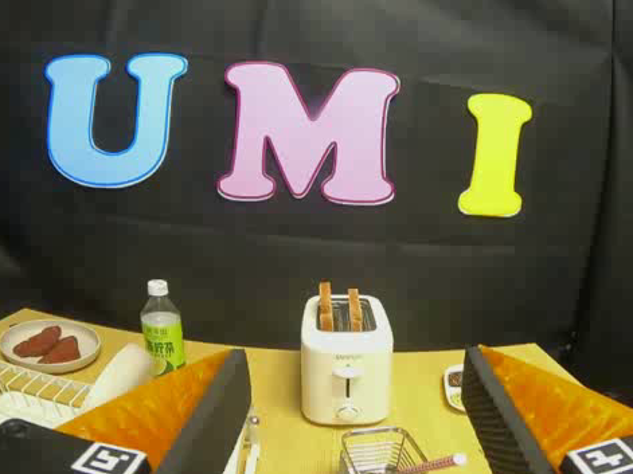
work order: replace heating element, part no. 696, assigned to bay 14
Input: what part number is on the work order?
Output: the part number is 696.
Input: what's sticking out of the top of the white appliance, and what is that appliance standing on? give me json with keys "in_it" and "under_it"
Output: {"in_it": "two slices of bread", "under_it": "table"}
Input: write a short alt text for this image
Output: a robot gripper faces a kitchen-style tabletop scene under large letters reading umi.
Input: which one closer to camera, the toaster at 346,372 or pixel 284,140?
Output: toaster at 346,372
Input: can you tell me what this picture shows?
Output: a gripper's two orange and black fingers reach toward a table with a toaster, a bottle, a plate of food and a wire basket, with big colorful letters on a black backdrop behind.
